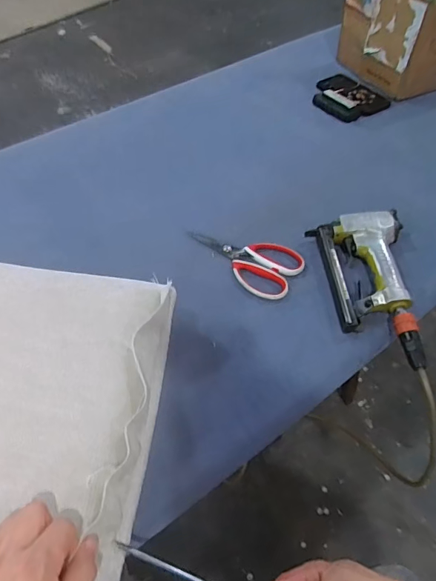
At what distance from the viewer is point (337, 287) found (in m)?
0.583

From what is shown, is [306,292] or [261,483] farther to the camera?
[261,483]

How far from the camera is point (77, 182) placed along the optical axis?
0.743 metres

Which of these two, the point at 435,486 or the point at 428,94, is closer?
the point at 428,94

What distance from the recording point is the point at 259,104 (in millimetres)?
869

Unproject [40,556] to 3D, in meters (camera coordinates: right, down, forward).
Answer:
(-0.135, 0.202, 0.313)

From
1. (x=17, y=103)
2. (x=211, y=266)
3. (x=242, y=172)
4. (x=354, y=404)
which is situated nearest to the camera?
(x=211, y=266)

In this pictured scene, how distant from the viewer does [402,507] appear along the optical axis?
1071 mm

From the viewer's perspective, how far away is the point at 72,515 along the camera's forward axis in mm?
380

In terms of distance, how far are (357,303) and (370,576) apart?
0.316 metres

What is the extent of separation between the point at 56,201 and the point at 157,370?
387 millimetres

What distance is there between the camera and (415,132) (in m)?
0.833

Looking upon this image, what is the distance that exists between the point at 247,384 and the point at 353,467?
791 mm

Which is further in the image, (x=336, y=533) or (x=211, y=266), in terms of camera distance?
(x=336, y=533)

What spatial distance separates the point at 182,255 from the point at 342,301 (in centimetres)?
24.6

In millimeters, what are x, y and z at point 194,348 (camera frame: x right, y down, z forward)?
(-30, 76, 537)

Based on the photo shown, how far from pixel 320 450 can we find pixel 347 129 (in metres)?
0.842

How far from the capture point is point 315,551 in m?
1.013

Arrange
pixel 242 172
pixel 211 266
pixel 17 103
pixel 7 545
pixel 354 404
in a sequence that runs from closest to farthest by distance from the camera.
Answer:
pixel 7 545
pixel 211 266
pixel 242 172
pixel 354 404
pixel 17 103

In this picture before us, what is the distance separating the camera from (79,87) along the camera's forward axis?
7.896 feet

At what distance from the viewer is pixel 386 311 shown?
0.575m

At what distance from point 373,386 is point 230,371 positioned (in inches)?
34.84

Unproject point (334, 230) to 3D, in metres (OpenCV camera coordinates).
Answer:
(0.177, -0.092, 0.630)
